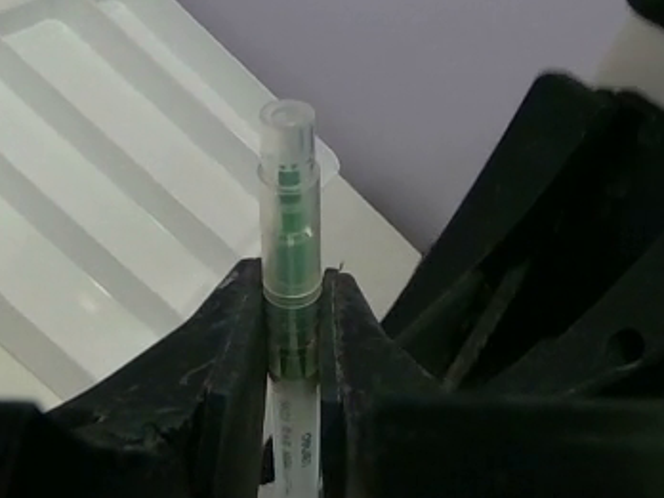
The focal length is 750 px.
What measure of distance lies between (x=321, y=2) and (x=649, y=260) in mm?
608

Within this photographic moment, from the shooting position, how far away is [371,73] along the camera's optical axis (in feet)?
2.414

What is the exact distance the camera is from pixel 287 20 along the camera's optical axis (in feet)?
2.426

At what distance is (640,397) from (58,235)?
1.347ft

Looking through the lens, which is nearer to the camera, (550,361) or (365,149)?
(550,361)

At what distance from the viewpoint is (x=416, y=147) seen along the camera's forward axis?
758mm

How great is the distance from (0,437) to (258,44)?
76.0 cm

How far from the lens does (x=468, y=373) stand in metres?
0.194

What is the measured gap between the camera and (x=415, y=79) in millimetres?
724

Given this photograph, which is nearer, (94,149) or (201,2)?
(94,149)

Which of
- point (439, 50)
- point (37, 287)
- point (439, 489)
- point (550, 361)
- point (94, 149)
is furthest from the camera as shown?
point (439, 50)

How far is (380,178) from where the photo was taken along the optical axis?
78.9cm

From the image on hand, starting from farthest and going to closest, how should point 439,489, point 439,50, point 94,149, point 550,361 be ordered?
point 439,50, point 94,149, point 550,361, point 439,489

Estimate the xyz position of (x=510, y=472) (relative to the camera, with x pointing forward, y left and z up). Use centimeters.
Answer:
(3.3, -0.8, -1.0)

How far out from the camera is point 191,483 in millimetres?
72

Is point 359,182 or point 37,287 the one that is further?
point 359,182

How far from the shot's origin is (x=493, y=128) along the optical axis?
2.359ft

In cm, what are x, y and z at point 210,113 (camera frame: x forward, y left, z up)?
(63.5, 10.4, 11.6)

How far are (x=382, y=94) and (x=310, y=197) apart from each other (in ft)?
2.119

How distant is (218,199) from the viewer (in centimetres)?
61.4

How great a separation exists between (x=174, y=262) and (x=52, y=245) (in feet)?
0.302

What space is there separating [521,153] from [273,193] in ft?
0.312

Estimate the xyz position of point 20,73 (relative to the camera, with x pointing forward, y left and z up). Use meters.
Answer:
(0.534, 0.227, 0.128)
